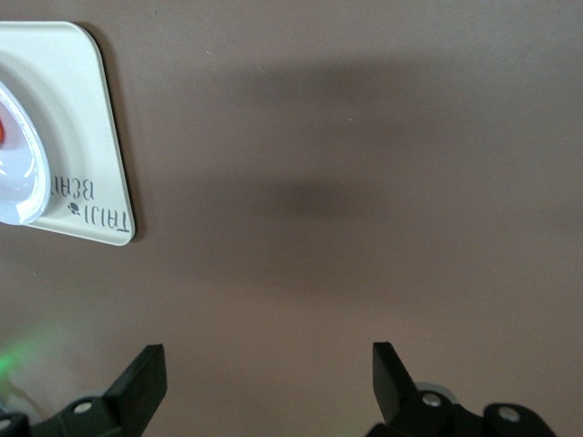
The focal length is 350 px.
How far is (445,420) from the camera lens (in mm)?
95

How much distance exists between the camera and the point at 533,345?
34.7 centimetres

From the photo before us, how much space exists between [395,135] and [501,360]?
26.3 centimetres

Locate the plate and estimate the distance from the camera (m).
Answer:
[18, 174], 0.486 m

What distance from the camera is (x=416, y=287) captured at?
1.192 ft

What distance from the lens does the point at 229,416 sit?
22.69 inches

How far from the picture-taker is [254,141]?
14.00 inches

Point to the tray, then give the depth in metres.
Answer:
[86, 137], 0.424 metres

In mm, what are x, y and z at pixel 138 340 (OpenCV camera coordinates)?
(-252, 197, 571)

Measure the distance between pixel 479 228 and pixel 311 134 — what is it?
176 millimetres

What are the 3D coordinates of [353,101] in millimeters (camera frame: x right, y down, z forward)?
(53, -104, 308)

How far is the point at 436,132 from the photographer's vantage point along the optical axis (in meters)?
0.296

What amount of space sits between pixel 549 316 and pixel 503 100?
0.684 feet

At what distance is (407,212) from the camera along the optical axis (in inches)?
13.14

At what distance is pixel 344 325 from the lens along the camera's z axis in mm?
416

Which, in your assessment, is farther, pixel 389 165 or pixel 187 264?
pixel 187 264

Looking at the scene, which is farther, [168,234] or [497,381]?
[168,234]

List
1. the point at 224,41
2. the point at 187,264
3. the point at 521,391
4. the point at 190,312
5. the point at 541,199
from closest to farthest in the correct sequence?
the point at 541,199 → the point at 224,41 → the point at 521,391 → the point at 187,264 → the point at 190,312

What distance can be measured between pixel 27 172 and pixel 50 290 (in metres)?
0.225
